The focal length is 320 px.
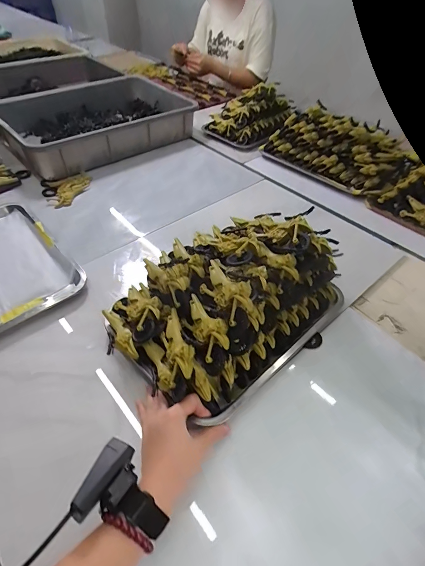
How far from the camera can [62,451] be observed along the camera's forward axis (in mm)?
415

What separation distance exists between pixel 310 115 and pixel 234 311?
2.342 ft

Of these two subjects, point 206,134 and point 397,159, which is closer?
point 397,159

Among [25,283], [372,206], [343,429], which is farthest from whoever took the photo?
[372,206]

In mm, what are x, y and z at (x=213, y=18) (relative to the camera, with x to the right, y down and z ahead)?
(3, -1160, 1415)

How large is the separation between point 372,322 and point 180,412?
0.37 m

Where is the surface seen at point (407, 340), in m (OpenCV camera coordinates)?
(0.326, 0.097, 0.539)

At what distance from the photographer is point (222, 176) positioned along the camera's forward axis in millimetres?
874

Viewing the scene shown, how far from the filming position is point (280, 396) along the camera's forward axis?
0.46 metres

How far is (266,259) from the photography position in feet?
1.55

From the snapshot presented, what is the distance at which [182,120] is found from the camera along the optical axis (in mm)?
957

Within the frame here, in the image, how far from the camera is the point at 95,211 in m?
0.72

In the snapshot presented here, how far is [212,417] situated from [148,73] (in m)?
1.54

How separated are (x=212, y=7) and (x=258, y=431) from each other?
1.70 meters

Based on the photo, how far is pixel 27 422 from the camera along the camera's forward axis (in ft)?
1.39

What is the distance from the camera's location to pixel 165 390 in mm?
407

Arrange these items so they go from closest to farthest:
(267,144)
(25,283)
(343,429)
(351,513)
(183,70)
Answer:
(351,513) → (343,429) → (25,283) → (267,144) → (183,70)

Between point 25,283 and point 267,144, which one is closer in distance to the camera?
point 25,283

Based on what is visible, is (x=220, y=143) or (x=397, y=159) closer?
(x=397, y=159)

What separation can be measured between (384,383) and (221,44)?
5.047 feet

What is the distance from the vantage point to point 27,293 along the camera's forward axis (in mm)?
555

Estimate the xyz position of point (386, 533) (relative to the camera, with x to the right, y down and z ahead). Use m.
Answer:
(0.195, 0.281, 0.362)

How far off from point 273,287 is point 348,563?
323mm
